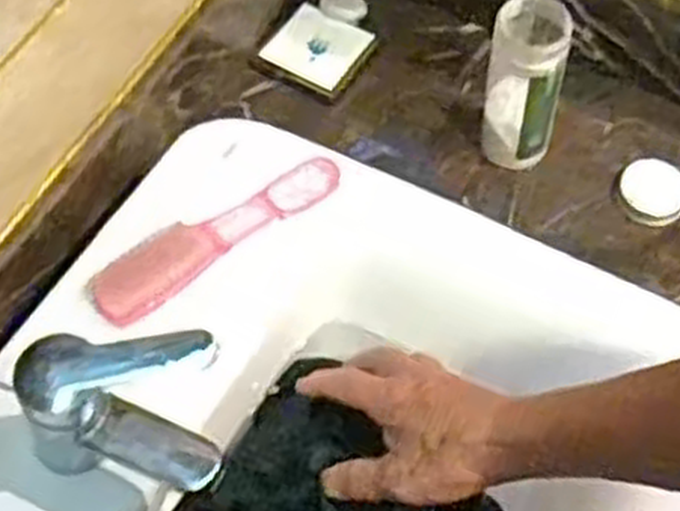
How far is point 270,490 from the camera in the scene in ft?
2.212

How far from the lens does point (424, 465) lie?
60.6 cm

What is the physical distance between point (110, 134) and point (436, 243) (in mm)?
261

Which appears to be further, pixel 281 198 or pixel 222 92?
pixel 222 92

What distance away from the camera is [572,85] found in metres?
0.942

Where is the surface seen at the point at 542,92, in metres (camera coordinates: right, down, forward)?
(0.167, -0.134, 0.848)

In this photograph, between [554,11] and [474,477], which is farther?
[554,11]

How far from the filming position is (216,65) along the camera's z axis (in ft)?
2.928

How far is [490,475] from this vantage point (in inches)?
23.31

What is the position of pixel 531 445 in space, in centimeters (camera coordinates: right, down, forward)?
(10.8, 10.7, 57.1)

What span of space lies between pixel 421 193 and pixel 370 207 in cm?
3.9

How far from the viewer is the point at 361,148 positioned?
3.020 ft

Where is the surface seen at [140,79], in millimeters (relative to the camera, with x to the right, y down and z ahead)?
(-154, -137, 824)

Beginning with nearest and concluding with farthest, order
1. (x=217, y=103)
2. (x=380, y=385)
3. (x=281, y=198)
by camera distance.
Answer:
(x=380, y=385) < (x=281, y=198) < (x=217, y=103)

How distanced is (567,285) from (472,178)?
21.0 centimetres

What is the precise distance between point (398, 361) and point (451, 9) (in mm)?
424

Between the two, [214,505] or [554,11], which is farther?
[554,11]

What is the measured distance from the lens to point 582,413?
545 millimetres

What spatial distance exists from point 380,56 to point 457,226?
0.910 feet

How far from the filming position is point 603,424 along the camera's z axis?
538 millimetres

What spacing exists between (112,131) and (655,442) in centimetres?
47.4

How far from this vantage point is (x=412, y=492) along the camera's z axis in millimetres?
612

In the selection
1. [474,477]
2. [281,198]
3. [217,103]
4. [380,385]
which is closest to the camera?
[474,477]
